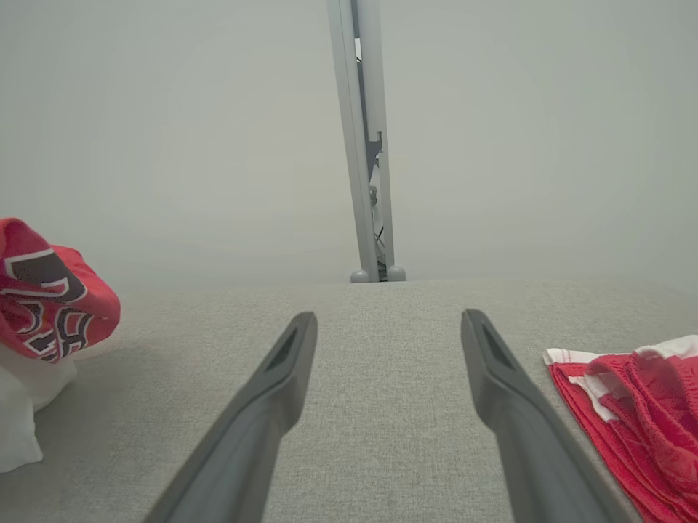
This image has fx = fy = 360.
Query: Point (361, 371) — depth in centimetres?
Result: 28.7 centimeters.
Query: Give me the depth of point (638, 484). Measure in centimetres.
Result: 17.2 centimeters.
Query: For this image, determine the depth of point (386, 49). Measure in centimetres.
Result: 58.6 centimeters.
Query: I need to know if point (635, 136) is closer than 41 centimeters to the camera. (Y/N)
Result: N.
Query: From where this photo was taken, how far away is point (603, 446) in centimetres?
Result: 19.4 centimeters.
